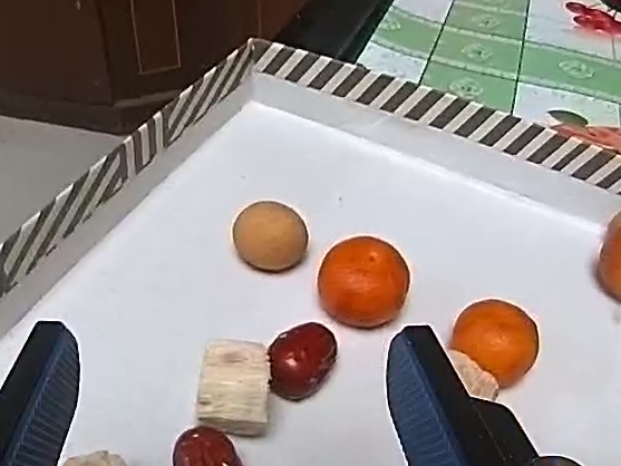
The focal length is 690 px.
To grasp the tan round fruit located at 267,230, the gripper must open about 2.8 centimetres.
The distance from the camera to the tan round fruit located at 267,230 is 25.2 centimetres.
